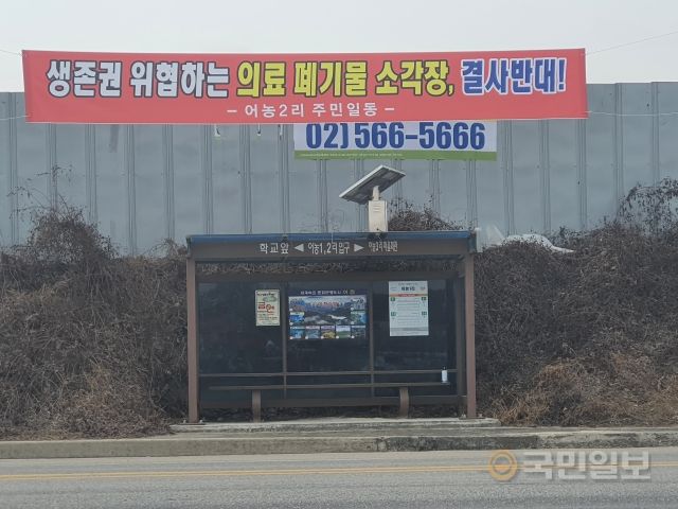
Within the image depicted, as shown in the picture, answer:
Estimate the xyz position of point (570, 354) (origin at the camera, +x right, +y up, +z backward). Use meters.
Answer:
(4.15, -1.80, -14.12)

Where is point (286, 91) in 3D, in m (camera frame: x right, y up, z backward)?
(-1.04, 3.21, -15.56)

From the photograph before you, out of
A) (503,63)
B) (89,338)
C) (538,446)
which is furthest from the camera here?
(503,63)

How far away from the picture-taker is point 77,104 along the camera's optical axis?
15.4 meters

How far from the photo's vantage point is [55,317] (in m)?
13.4

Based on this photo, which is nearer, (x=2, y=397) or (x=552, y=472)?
(x=552, y=472)

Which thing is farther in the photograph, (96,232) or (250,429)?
(96,232)

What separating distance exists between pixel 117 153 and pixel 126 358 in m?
5.24

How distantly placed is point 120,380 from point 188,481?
4.60m

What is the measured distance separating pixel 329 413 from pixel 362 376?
34.9 inches

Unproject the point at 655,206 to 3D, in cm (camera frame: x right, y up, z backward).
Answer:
(667, 102, -1661)

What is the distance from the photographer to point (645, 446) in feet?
35.8

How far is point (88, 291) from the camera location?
14.1 m

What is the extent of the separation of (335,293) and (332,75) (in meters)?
4.55

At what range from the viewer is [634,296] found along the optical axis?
14922 mm

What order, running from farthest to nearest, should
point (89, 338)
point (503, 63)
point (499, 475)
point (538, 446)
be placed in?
point (503, 63), point (89, 338), point (538, 446), point (499, 475)

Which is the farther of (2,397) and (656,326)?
(656,326)

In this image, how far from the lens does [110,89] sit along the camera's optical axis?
15469 mm

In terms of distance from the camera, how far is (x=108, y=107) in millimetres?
15516

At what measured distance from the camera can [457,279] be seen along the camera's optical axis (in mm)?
13852

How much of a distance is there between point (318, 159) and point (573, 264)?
5.60 meters

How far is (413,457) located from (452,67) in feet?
27.8

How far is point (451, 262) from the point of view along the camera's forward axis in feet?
48.2
